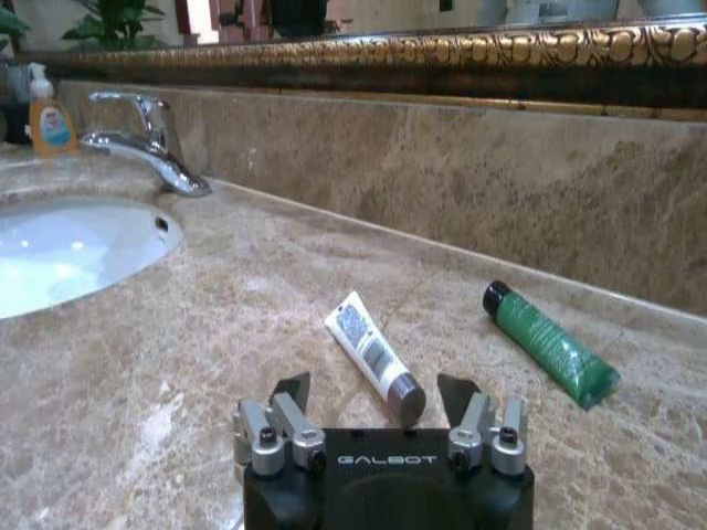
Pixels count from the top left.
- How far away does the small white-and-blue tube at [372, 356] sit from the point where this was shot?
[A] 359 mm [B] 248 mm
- [B] 248 mm
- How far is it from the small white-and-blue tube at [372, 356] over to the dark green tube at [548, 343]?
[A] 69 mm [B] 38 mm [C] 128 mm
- [C] 128 mm
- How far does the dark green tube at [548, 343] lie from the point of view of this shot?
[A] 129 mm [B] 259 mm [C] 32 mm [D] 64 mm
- [B] 259 mm
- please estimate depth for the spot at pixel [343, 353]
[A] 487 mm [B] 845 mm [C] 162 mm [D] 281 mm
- [D] 281 mm
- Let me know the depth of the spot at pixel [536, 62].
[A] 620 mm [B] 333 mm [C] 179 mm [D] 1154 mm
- [B] 333 mm
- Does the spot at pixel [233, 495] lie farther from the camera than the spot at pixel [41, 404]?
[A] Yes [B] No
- [B] No
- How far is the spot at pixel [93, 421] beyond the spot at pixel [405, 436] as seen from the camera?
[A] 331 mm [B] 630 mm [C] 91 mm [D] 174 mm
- [C] 91 mm
